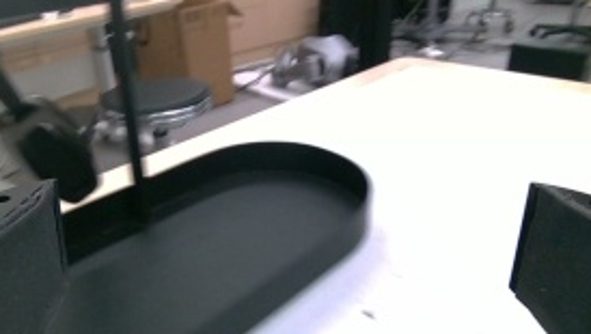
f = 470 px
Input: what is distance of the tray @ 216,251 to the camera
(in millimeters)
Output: About 330 millimeters from the camera.
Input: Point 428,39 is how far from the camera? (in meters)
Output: 3.834 meters from the camera.
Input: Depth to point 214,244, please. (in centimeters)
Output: 33.7 centimeters, roughly.
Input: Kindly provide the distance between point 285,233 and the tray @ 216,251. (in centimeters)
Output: ~5.3 centimeters
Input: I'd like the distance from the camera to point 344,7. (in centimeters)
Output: Point 344,7 sits about 333.4 centimeters away.
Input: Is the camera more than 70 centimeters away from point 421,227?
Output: no
